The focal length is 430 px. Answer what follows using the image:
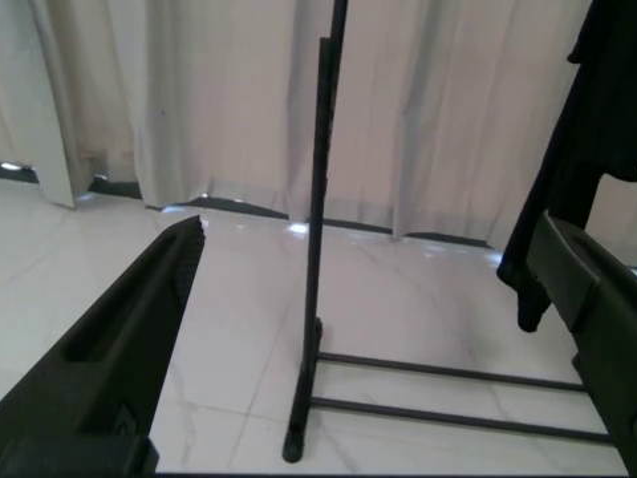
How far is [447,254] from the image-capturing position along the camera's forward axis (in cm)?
159.0

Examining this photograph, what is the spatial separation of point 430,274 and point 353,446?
731mm

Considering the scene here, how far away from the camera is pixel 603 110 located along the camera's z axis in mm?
636

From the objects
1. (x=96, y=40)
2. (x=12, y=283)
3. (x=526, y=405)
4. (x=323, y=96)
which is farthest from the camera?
(x=96, y=40)

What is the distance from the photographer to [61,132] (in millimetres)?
1556

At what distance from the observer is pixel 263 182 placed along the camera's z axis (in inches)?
67.00

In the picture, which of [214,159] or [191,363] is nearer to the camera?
[191,363]

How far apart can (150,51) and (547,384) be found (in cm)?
152.9

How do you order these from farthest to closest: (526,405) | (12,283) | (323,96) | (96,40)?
(96,40) > (12,283) > (526,405) > (323,96)

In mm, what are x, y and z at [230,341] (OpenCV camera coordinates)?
(-227, 269, 1133)

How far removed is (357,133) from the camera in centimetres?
153.4

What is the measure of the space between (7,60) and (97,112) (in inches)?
11.96

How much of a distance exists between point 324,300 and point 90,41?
118.8 cm

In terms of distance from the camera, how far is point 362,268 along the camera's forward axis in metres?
1.48

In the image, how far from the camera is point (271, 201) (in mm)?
1727

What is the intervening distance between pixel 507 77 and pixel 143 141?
1.26 m

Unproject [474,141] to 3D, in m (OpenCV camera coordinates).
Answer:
(0.551, -0.342, 1.496)

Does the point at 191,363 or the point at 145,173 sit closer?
the point at 191,363

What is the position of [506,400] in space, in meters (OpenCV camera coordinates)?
(0.454, 0.390, 1.017)

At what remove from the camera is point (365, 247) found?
1.60 metres

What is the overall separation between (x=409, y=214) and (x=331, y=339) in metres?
0.67

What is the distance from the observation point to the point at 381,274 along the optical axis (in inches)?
57.16

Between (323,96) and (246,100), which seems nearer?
(323,96)
